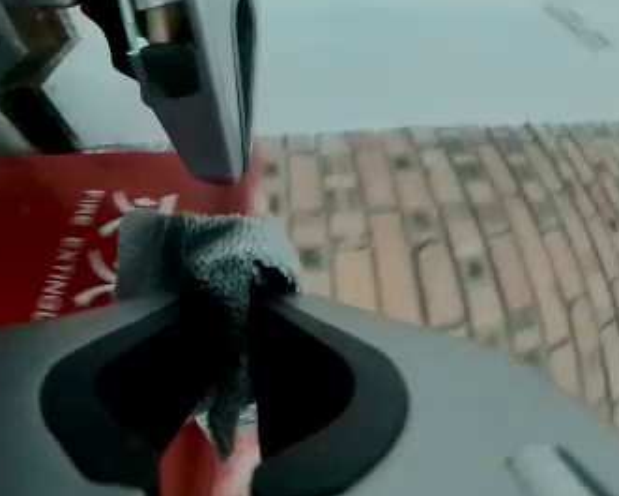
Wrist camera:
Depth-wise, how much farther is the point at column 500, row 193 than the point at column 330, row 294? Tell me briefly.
About 6.9 centimeters.
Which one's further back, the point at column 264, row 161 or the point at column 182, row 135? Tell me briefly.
The point at column 264, row 161 is further.
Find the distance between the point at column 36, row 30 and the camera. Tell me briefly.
Approximately 30.3 centimeters.
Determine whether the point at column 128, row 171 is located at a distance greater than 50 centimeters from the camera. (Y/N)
N
